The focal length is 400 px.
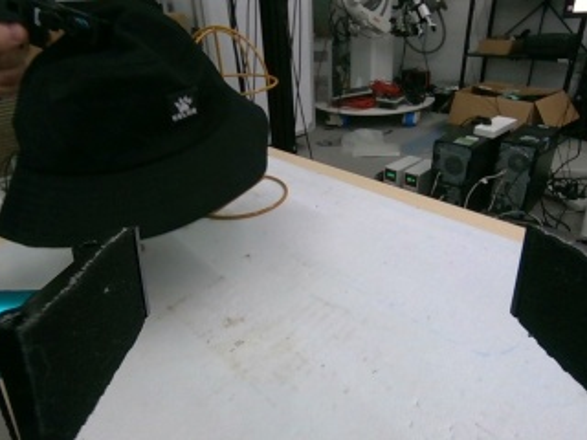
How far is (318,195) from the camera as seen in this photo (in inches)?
25.48

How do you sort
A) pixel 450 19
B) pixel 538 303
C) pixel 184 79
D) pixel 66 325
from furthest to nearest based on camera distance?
1. pixel 450 19
2. pixel 184 79
3. pixel 538 303
4. pixel 66 325

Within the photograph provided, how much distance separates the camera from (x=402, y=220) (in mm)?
560

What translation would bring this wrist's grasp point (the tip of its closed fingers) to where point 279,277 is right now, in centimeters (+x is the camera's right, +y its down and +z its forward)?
(-2.3, 6.1, 35.2)

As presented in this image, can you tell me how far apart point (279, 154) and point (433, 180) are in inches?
44.74

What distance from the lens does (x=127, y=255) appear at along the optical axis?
8.3cm

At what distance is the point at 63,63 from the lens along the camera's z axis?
0.33m

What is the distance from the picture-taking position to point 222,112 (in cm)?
39.4

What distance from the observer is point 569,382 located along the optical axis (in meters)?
0.33

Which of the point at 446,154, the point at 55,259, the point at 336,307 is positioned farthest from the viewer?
the point at 446,154

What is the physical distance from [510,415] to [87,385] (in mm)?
331

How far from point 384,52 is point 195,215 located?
3.27 metres

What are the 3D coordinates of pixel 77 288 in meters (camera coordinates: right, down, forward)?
(-0.036, 0.012, 0.066)

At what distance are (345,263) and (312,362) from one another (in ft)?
0.50

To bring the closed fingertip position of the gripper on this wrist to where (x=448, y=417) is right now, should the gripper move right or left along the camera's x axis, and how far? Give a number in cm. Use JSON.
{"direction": "right", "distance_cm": 11.1}

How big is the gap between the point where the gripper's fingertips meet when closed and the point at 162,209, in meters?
0.25

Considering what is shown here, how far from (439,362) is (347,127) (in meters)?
2.93

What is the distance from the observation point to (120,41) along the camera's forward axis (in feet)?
1.09

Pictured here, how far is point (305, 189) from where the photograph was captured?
0.67m

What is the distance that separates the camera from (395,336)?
1.234ft

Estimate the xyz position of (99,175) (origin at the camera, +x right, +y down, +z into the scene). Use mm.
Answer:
(-165, -38, 336)

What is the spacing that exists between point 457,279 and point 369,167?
202.5 centimetres

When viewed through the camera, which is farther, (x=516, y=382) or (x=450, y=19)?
(x=450, y=19)

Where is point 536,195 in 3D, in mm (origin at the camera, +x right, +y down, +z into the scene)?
(1084, -111, 1791)

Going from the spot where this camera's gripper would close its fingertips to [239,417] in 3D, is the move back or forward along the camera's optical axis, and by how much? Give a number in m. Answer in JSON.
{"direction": "forward", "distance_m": 0.200}

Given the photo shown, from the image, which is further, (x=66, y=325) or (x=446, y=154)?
(x=446, y=154)

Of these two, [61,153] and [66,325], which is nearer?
[66,325]
